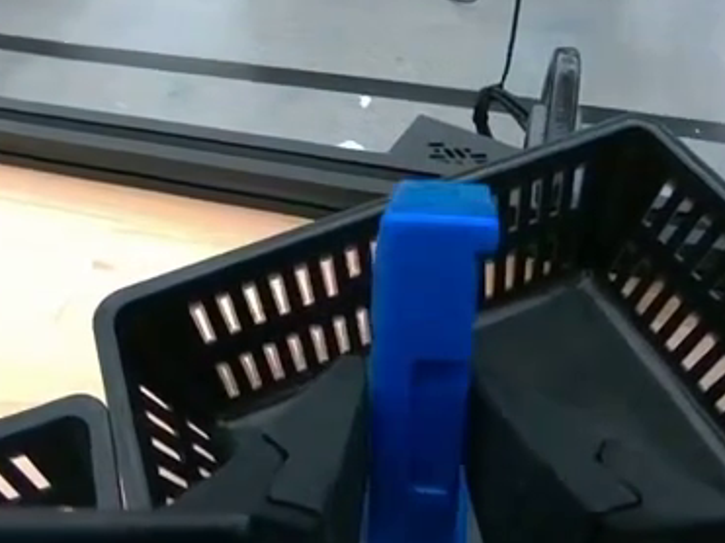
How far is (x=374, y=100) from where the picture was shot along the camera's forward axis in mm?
1609

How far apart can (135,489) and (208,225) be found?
13.3 centimetres

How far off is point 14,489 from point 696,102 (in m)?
1.721

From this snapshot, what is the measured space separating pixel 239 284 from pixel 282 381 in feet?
0.139

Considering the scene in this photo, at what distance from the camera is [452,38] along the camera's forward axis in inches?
69.29

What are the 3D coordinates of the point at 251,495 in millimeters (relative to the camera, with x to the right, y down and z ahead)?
(-11, 22, 60)

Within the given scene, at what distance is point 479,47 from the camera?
5.666ft

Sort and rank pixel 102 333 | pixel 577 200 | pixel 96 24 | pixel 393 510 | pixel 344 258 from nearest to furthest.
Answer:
pixel 393 510 → pixel 102 333 → pixel 344 258 → pixel 577 200 → pixel 96 24

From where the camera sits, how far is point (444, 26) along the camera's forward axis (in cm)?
179.6

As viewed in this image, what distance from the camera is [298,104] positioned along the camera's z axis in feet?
5.303

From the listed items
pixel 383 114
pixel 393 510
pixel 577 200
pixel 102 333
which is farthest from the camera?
pixel 383 114

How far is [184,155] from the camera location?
0.834 feet

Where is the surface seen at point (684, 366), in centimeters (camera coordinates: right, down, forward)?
(10.0, 3.0, 19.8)

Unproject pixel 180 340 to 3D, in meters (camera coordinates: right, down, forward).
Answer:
(-0.048, 0.018, 0.167)

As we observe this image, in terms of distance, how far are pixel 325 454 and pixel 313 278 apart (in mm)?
105

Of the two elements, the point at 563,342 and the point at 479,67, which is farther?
the point at 479,67

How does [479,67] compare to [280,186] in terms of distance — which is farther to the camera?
[479,67]

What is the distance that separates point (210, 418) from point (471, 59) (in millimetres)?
1658

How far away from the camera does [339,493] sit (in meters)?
0.070

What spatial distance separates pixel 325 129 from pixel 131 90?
0.571 metres

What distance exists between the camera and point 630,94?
157.5cm

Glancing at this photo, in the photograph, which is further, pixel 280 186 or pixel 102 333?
pixel 280 186

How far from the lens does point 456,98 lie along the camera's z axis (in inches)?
62.72
